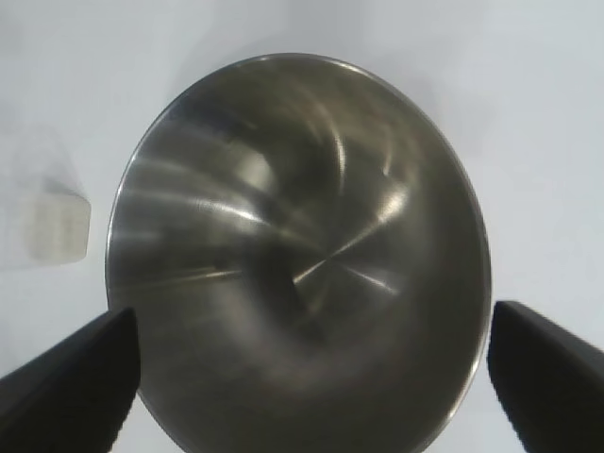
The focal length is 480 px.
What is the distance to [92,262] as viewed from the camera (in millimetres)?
375

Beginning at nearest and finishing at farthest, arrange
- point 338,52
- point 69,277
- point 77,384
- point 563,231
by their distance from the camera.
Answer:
point 77,384 < point 563,231 < point 338,52 < point 69,277

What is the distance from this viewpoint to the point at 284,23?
0.339 metres

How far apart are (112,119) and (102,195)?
61 mm

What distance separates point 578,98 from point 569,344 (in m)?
0.210

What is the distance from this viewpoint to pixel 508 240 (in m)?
0.266

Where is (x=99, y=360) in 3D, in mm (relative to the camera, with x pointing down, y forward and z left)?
(30, 101, 42)

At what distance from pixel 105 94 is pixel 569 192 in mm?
335

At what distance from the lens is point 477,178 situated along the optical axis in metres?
0.277

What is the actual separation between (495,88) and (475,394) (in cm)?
17.1

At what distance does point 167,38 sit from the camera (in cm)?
37.0

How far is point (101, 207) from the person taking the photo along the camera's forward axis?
37.8cm

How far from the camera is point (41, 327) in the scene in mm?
387

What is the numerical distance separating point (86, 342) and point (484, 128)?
0.800 feet

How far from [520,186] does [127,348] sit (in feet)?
0.741

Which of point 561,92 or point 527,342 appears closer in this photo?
point 527,342

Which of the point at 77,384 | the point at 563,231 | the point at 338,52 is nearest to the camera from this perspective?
the point at 77,384

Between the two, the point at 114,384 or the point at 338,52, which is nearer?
the point at 114,384

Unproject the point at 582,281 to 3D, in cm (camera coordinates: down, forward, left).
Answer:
(3.4, 25.0, -14.2)

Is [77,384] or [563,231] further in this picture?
[563,231]

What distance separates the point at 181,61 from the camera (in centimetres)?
36.3

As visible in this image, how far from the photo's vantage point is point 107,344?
10.4cm

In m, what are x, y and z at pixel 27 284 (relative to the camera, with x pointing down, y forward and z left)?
(0.056, 0.396, 0.224)
